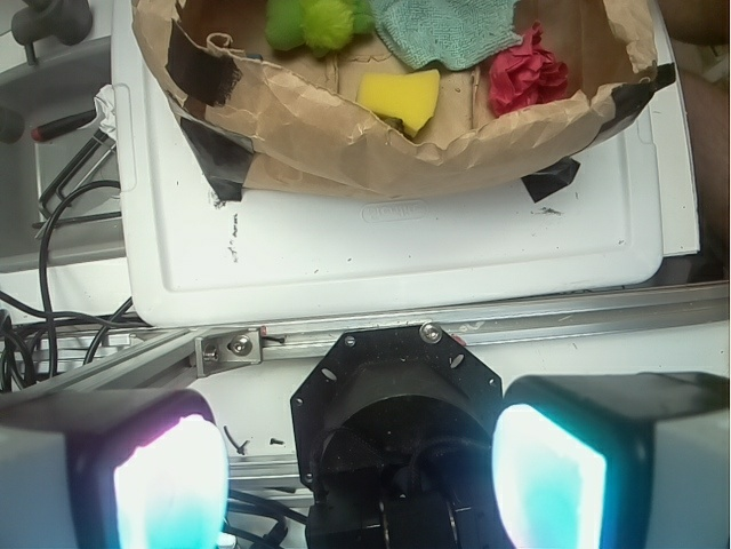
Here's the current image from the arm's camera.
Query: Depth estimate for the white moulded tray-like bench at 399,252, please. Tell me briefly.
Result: Approximately 10.7 inches.
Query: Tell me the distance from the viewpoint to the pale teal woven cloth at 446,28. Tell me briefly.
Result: Looks like 10.2 inches.
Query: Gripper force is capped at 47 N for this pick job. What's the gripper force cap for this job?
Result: The gripper force cap is 47 N.
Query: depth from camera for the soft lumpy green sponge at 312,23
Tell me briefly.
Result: 9.9 inches or so.
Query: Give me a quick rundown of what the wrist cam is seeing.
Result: An open brown paper container patched with black tape sits on a white plastic lid, with a few colourful soft-looking items inside. Metal rails and a black mount are in front of it, with the two glowing gripper fingers at the bottom of the frame. Loose cables and a grey tray with tools are off to the left.
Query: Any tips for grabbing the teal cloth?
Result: Pinch a raised fold and lift slowly.
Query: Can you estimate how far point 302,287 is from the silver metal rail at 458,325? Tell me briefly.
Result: Looks like 4.5 inches.
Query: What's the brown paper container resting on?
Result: It's resting on the white plastic lid.
